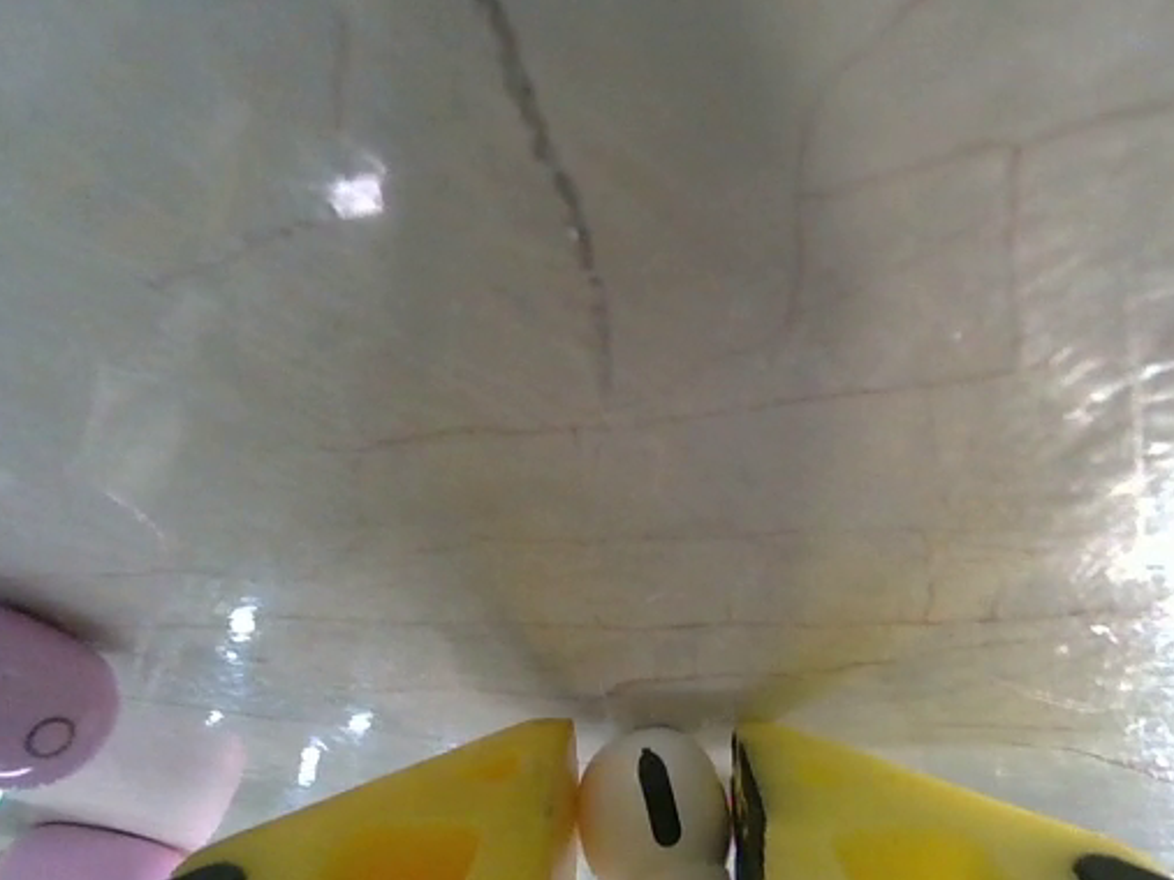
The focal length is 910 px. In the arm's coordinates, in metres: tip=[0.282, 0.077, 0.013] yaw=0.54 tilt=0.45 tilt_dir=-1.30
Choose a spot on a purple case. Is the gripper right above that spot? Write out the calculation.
Purple case: at (5, 695)
Where the gripper would land: (654, 767)
Offset right in the picture ≈ -0.061 m
Offset up in the picture ≈ 0.013 m
Picture right, in the arm's axes = (cos(yaw), sin(yaw)) = (cos(0.54), sin(0.54)) = (0.858, 0.514)
Picture up, in the arm's axes = (-sin(yaw), cos(yaw)) = (-0.514, 0.858)
Move = offset right * picture right + offset up * picture up = -0.061 * (0.858, 0.514) + 0.013 * (-0.514, 0.858) = (-0.059, -0.020) m
Goal = tip + move = (0.282, 0.077) + (-0.059, -0.020) = (0.223, 0.057) m
Length of the move = sqrt((-0.059)^2 + (-0.020)^2) = 0.062 m
Lined up (within 0.02 m)? 0.062 >= 0.02, so no
